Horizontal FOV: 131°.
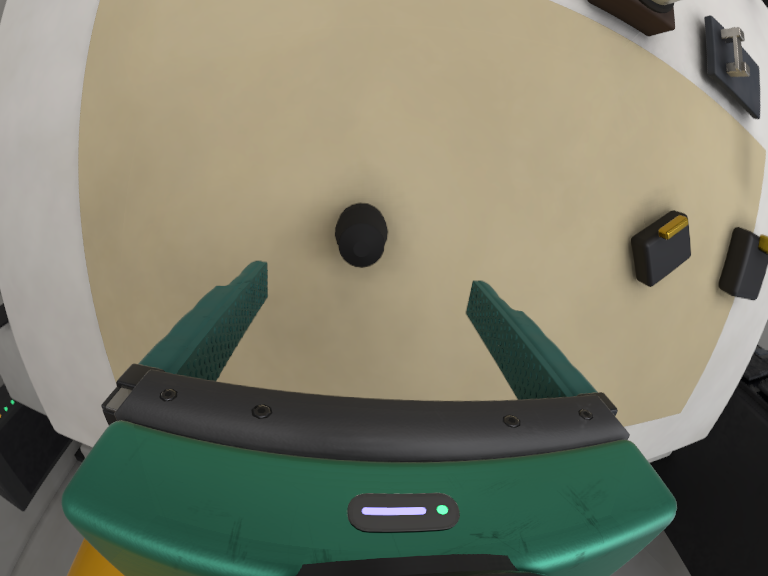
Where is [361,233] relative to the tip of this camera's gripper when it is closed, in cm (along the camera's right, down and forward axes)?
(-0.8, -4.1, 3.8)

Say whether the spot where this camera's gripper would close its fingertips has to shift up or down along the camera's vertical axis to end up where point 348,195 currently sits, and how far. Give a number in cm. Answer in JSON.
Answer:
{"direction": "up", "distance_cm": 8.9}

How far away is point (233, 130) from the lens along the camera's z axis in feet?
0.91

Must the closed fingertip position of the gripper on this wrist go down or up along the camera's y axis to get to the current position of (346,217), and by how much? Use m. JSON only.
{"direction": "up", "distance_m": 0.060}

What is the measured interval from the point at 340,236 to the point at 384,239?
0.130ft

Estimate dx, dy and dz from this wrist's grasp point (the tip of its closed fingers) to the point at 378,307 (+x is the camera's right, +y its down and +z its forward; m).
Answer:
(0.003, 0.021, 0.150)

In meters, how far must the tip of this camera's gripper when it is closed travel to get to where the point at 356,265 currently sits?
0.06

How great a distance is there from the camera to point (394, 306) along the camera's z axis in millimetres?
359

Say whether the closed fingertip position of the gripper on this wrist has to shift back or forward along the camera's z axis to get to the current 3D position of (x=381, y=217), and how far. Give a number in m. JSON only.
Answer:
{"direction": "forward", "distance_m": 0.081}

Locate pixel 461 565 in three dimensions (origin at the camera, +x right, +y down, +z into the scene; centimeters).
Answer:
(1.1, 3.9, 3.5)

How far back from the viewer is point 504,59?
0.27 meters

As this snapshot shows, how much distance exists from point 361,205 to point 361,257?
0.236 feet

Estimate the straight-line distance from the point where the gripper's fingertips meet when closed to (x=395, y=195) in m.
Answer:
0.14

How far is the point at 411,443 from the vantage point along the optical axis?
0.212 feet

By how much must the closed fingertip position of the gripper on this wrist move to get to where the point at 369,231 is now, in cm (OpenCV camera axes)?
(-0.2, -4.3, 4.0)

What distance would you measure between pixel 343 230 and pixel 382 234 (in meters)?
0.03

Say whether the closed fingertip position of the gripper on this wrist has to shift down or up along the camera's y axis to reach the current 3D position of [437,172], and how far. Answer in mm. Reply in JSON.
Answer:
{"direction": "up", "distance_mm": 112}

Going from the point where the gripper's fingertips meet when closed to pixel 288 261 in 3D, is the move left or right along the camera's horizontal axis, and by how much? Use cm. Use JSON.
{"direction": "left", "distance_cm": 8.9}

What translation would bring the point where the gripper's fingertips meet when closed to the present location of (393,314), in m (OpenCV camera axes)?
(0.019, 0.028, 0.154)

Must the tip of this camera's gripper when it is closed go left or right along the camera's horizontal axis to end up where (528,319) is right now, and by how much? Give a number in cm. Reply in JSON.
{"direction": "right", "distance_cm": 8.2}
